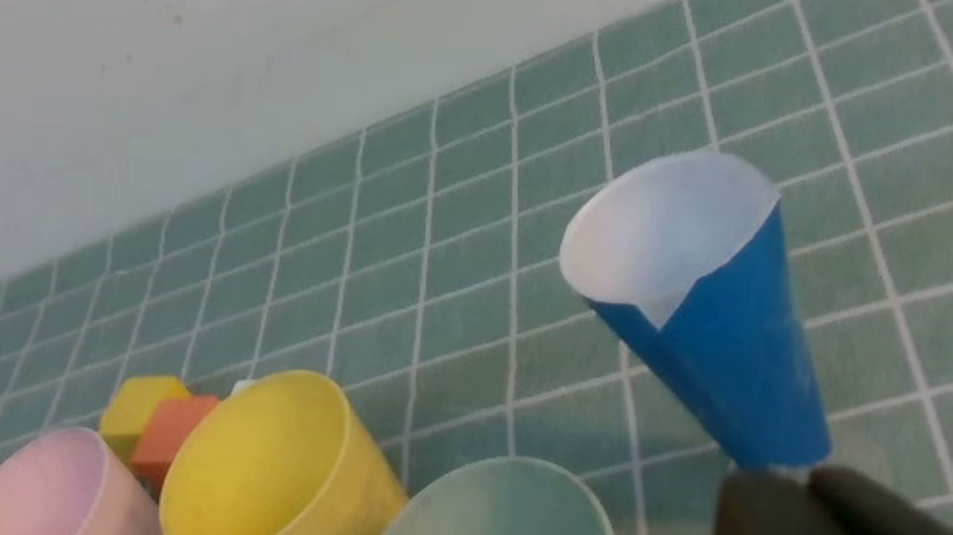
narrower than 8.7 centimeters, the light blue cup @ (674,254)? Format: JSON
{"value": true}
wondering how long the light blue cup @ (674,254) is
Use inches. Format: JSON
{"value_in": 3}
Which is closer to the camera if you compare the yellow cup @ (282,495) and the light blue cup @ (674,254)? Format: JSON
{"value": "light blue cup"}
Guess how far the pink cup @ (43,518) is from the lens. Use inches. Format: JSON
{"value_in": 19}
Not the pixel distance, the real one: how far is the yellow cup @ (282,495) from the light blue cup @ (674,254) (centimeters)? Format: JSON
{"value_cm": 20}
